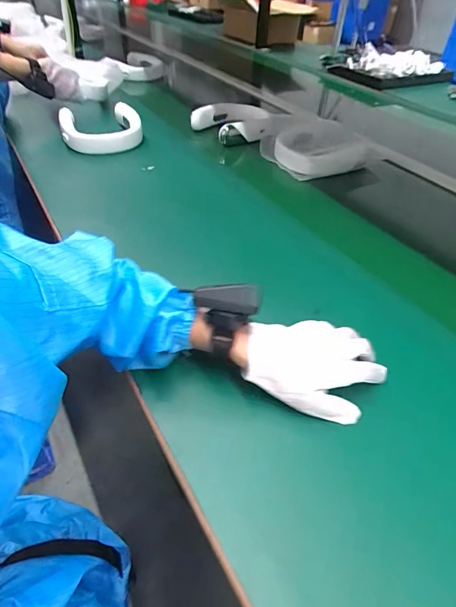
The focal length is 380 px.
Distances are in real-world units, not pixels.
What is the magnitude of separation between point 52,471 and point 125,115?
35.94 inches

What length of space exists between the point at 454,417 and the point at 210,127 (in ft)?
2.545

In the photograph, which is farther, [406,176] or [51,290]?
[406,176]

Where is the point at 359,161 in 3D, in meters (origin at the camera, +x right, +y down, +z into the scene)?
(0.288, -0.310, 0.821)

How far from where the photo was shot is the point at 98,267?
1.121 ft

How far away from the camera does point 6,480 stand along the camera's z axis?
0.843 feet

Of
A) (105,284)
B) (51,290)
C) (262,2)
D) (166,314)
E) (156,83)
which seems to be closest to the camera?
(51,290)

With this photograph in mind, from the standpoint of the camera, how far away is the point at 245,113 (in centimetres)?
92.5

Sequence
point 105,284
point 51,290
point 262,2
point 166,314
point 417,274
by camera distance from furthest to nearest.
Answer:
point 262,2
point 417,274
point 166,314
point 105,284
point 51,290

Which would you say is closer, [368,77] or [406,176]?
[406,176]

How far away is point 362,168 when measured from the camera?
0.839 meters

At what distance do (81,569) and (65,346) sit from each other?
30.5cm

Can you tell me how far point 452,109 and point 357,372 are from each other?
3.811 ft

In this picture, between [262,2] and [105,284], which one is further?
[262,2]

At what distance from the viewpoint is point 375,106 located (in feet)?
4.044

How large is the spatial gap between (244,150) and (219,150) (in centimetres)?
5.9

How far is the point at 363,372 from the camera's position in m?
0.410

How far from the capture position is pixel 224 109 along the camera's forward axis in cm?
94.7

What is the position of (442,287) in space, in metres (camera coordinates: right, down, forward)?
(0.380, -0.029, 0.666)

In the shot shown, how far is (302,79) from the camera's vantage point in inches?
53.57

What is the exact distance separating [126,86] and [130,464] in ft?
3.439

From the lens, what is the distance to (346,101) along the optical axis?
1.315 m

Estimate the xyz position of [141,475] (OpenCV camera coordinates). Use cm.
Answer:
(-23.7, 47.4, 103.4)
